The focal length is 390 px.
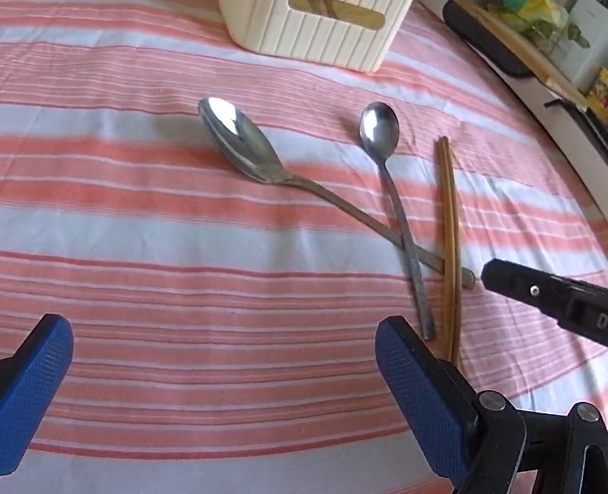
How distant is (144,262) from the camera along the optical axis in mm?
161

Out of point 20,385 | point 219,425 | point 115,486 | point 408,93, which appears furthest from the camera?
point 408,93

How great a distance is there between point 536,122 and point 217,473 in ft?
2.173

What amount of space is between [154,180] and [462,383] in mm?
170

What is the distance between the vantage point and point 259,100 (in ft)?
0.855

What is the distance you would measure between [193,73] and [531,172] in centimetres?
38.5

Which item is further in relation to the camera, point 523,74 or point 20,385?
point 523,74

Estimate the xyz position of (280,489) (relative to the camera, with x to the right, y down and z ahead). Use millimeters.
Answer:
(-4, 93, 128)

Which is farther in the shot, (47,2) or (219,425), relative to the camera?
(47,2)

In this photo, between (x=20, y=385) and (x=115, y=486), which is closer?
(x=20, y=385)

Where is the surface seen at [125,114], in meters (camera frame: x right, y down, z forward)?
(-0.107, -0.081, 0.207)

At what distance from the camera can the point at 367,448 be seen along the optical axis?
0.498ft

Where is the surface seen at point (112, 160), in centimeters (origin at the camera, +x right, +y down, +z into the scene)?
(-10.1, -4.6, 18.4)

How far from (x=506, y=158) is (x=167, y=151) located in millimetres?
359

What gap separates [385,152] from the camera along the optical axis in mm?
280

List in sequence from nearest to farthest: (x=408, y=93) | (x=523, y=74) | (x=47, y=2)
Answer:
1. (x=47, y=2)
2. (x=408, y=93)
3. (x=523, y=74)

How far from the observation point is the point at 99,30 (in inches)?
9.79

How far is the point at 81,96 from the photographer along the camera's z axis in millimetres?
201

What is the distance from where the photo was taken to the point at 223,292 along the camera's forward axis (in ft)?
0.555

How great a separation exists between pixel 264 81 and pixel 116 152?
13.8 centimetres

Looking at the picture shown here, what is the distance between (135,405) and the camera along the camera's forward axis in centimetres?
12.6

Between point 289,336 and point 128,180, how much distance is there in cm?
11.2

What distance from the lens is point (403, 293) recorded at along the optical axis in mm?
212
